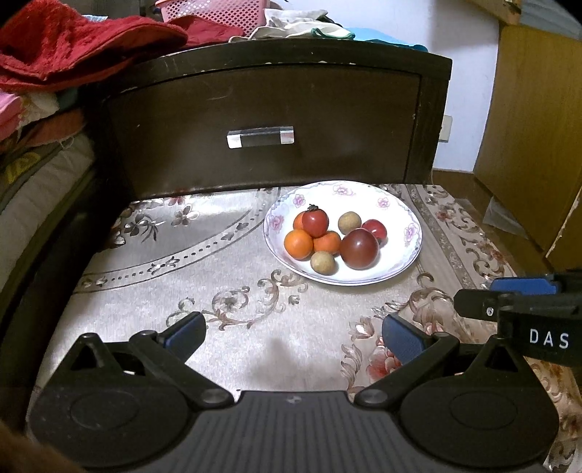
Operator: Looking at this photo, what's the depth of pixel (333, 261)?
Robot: 27 centimetres.
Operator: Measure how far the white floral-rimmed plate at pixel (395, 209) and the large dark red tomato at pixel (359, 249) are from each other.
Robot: 10 centimetres.
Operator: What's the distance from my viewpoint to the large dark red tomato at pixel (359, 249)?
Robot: 26 centimetres.
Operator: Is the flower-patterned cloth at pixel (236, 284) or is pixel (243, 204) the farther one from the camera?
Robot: Pixel (243, 204).
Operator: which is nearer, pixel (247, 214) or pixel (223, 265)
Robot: Pixel (223, 265).
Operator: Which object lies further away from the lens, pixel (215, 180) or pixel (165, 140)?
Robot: Pixel (215, 180).
